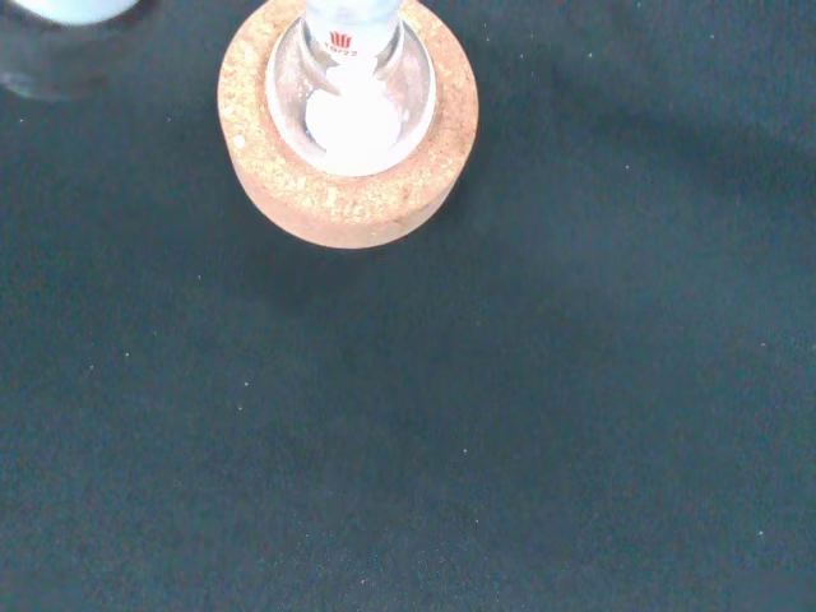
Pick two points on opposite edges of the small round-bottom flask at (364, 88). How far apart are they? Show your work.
True span ≈ 4.9 cm
Edge pixels: (267, 88), (435, 88)
Span in pixels = 435 - 267 = 168 px
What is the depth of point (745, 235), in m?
0.28
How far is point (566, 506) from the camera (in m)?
0.25
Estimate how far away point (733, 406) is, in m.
0.27
